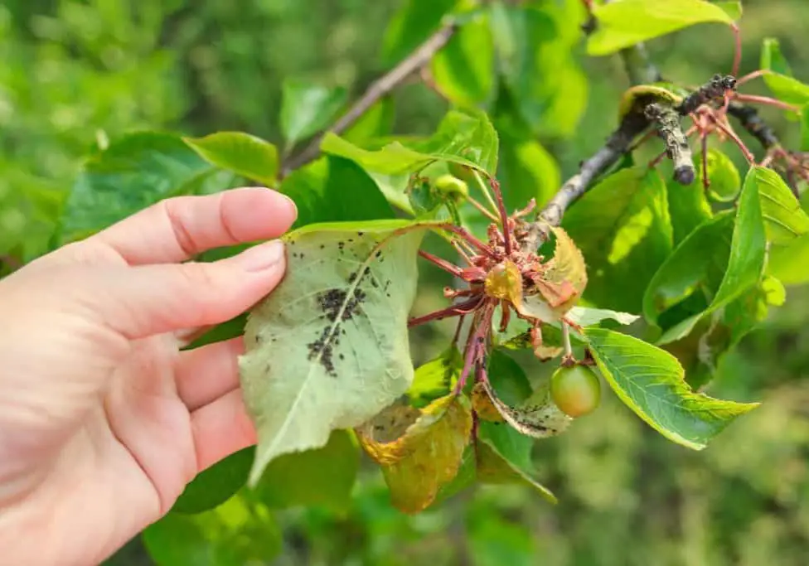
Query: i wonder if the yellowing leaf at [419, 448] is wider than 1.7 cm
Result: Yes.
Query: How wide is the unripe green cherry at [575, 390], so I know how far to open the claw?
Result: About 1.4 cm across.
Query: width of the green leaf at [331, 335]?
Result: Looks like 4.5 cm.
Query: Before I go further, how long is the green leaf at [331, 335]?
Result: I make the green leaf at [331, 335] about 8.0 cm.
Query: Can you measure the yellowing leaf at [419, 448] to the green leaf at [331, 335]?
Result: Roughly 4.3 cm.
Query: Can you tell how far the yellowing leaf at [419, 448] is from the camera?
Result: Approximately 32.4 cm.
